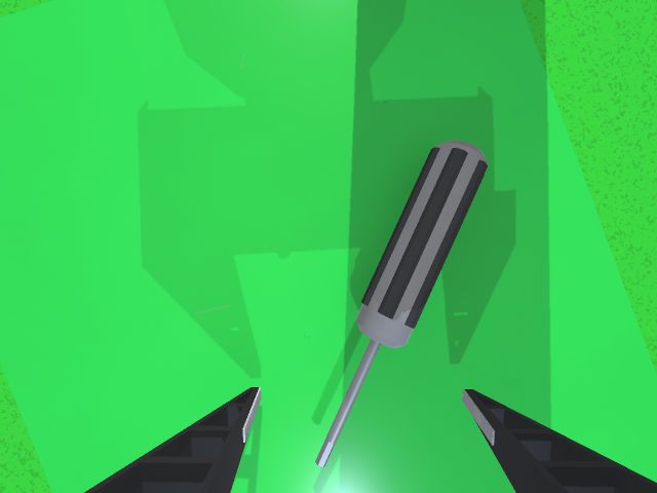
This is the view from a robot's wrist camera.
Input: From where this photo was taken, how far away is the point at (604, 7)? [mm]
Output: ~143 millimeters.
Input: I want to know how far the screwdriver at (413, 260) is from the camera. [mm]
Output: ~115 millimeters.
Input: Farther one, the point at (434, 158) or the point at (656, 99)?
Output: The point at (656, 99).
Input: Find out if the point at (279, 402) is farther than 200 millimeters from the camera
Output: No.
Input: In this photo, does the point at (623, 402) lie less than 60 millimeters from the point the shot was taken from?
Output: No.
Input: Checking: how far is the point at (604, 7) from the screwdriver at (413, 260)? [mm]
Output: ~143 millimeters.
